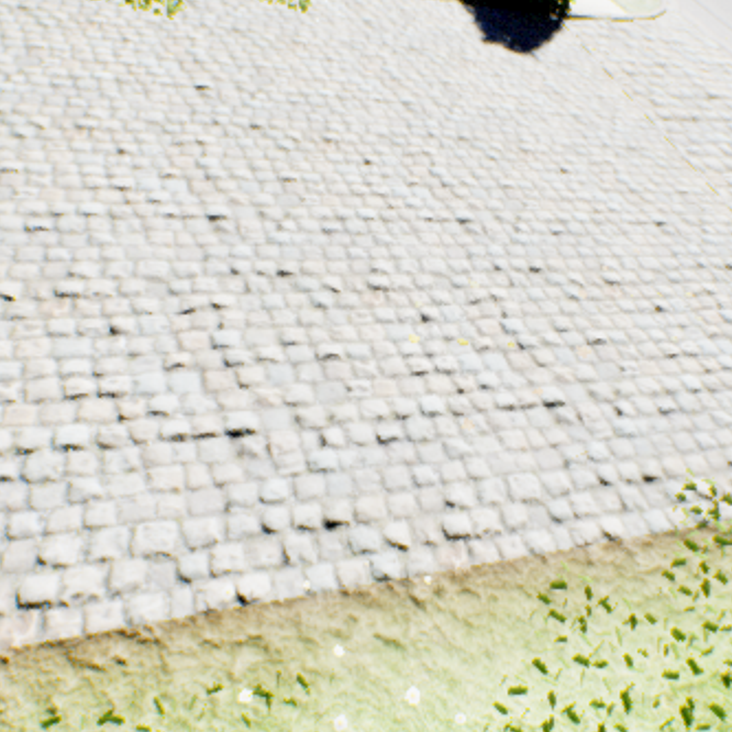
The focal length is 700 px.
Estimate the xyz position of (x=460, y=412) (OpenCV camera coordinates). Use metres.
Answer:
(0.77, 0.35, 5.53)

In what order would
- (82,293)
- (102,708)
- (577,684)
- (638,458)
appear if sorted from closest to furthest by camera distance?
1. (102,708)
2. (577,684)
3. (638,458)
4. (82,293)

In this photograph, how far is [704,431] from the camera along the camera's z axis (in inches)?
226

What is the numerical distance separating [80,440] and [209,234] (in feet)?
7.85

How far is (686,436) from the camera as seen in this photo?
18.6ft

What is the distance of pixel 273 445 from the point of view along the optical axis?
510 centimetres

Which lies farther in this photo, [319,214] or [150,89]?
[150,89]

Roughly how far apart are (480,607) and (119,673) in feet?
6.77

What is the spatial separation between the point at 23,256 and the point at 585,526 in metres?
4.90

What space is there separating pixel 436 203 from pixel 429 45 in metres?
4.21

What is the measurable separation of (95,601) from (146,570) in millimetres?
295

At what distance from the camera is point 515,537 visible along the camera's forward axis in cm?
484

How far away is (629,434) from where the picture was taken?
5612mm

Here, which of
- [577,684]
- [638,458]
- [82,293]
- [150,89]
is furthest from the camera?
[150,89]

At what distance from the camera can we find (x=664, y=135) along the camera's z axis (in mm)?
9546

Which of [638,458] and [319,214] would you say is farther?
[319,214]

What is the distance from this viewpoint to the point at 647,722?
4108mm

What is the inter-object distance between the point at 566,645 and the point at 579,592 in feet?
1.26

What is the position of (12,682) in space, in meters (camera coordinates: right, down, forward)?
(-1.76, 1.59, 3.93)

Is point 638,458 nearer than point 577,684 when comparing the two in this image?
No

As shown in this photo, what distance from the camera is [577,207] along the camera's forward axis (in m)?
7.86

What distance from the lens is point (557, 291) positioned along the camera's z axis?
6.75 m

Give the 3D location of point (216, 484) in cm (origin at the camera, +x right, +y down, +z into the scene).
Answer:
(-95, 76, 483)
